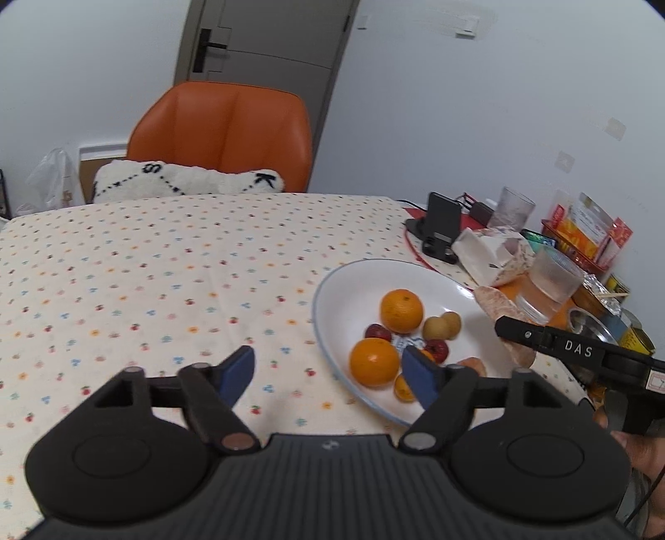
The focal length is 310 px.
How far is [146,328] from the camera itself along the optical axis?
226 millimetres

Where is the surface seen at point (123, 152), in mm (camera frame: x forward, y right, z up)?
(1214, -1042, 635)

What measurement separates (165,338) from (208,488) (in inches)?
8.39

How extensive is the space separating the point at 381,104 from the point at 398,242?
110.9 centimetres

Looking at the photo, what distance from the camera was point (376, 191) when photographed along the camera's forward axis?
1389 mm

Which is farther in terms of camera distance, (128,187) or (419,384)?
(128,187)

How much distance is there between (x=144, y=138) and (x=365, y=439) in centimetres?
81.2

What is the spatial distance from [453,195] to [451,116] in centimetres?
30.4

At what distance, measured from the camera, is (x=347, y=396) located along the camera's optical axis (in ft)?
0.750

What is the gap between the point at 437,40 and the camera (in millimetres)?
920

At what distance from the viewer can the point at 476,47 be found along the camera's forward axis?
0.788m

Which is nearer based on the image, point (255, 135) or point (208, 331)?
point (208, 331)

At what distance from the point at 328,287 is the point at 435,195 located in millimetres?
316

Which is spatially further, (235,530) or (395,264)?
(395,264)

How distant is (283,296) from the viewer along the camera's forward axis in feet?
0.996

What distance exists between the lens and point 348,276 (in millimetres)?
300

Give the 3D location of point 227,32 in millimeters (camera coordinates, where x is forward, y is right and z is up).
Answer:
(1106, -508, 1216)

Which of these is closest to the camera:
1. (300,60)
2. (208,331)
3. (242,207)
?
(208,331)

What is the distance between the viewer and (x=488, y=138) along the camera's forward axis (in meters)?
0.862

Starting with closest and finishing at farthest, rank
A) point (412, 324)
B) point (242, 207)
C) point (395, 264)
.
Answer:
point (412, 324), point (395, 264), point (242, 207)

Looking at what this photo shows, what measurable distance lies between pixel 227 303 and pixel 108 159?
146.3 centimetres

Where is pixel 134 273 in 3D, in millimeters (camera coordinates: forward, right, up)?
(271, -200, 4)

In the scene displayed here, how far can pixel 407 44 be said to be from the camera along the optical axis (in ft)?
3.455
